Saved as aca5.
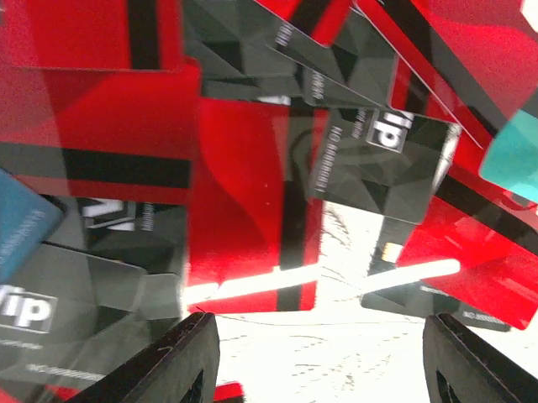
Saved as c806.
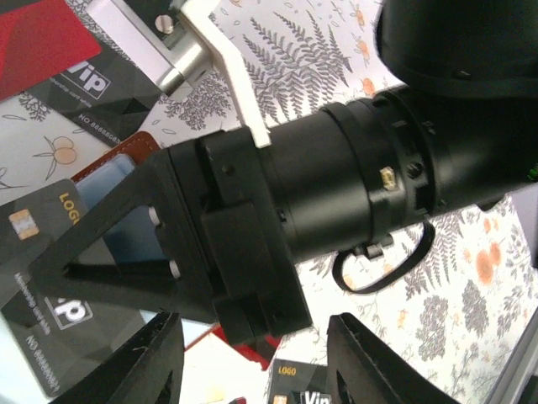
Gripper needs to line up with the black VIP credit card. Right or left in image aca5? Right
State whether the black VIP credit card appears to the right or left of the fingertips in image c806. Left
